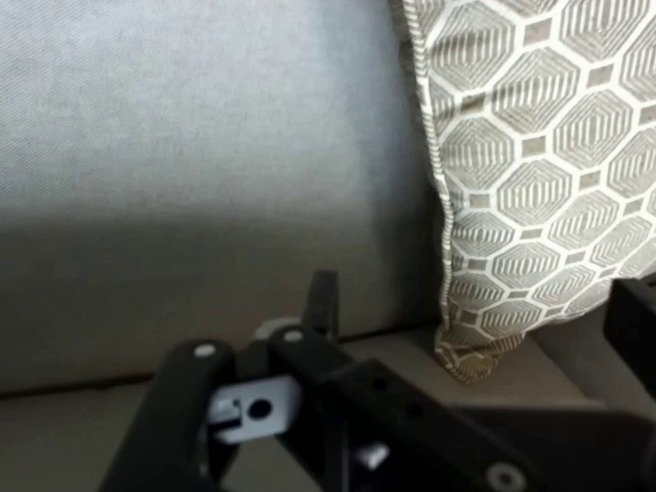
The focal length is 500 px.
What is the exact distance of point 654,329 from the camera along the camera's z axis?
4.97 inches

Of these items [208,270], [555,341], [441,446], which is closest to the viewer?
[441,446]

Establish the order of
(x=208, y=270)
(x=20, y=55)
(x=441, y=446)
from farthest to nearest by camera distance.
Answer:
(x=208, y=270) > (x=20, y=55) > (x=441, y=446)

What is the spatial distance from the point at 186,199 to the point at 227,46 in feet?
0.31

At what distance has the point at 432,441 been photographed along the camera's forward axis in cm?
7.5

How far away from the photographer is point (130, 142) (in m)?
0.29

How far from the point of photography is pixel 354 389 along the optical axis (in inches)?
3.50

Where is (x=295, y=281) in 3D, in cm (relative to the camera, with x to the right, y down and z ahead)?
(-2.4, 2.8, 38.8)

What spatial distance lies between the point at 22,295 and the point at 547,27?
321mm

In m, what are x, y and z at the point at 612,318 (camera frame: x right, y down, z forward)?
(0.089, 0.023, 0.150)

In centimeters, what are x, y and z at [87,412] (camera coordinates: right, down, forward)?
(-14.4, 10.1, 31.6)

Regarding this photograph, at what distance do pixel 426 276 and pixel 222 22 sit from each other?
0.27m

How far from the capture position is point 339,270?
0.40 m

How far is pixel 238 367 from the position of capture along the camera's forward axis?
0.370ft

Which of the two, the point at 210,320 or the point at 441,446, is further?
the point at 210,320

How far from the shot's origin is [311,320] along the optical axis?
126mm

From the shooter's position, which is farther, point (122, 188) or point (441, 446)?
point (122, 188)

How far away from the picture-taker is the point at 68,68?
10.55 inches

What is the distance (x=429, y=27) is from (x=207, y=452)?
0.761 feet

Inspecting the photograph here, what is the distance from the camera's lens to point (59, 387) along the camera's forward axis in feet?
1.10

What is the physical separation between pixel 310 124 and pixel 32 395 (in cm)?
24.6
